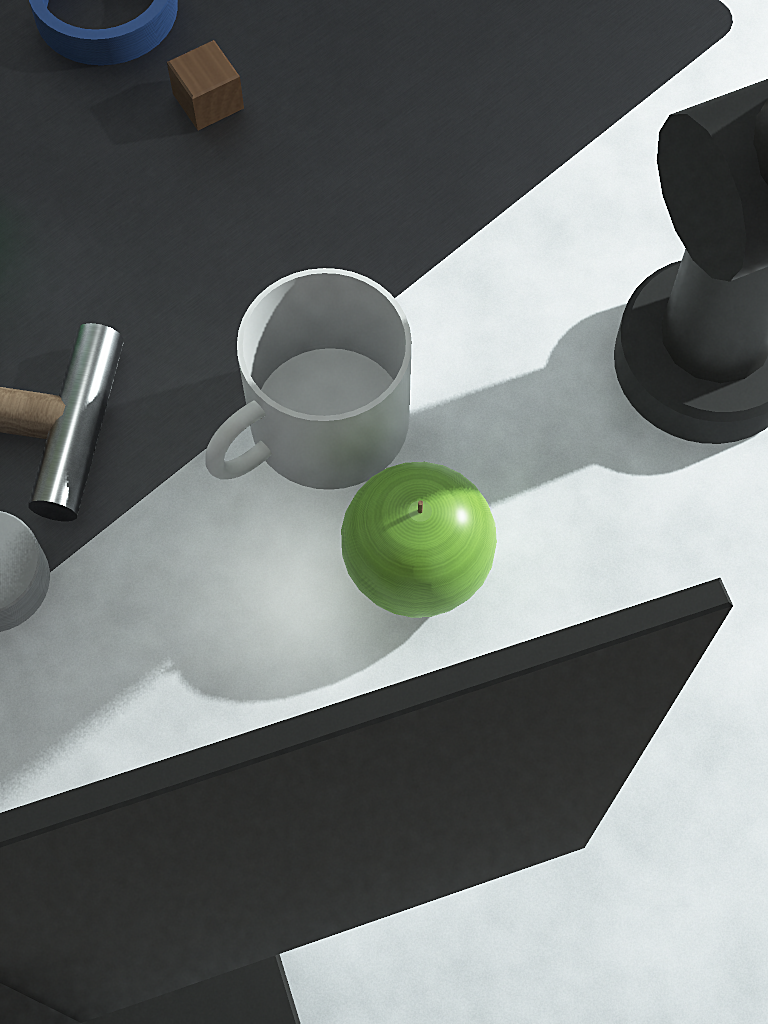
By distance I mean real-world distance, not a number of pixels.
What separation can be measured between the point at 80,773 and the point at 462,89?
18.82 inches

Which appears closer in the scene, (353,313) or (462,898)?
(462,898)

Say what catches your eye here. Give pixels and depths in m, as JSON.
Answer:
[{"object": "hammer", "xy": [66, 421], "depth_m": 0.833}, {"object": "mug", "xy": [321, 371], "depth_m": 0.870}]

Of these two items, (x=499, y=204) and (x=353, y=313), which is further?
(x=499, y=204)

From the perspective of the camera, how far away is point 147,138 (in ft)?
3.081

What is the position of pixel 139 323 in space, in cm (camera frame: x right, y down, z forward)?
(-14.2, -10.9, 88.7)

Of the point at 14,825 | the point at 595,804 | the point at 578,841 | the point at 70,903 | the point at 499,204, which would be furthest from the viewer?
the point at 499,204

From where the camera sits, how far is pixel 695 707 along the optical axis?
0.797 meters

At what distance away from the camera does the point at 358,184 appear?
3.037 feet

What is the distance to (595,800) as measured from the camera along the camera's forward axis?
566 mm

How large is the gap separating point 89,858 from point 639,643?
0.151 meters

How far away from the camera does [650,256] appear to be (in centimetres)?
90.6

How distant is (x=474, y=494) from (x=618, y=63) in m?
0.345

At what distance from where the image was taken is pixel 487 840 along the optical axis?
56.6 centimetres

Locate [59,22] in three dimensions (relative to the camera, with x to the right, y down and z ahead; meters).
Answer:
(-0.200, -0.302, 0.944)

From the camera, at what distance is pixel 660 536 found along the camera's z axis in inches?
32.87

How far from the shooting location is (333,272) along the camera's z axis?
0.803 m

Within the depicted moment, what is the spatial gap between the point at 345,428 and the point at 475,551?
9.1cm
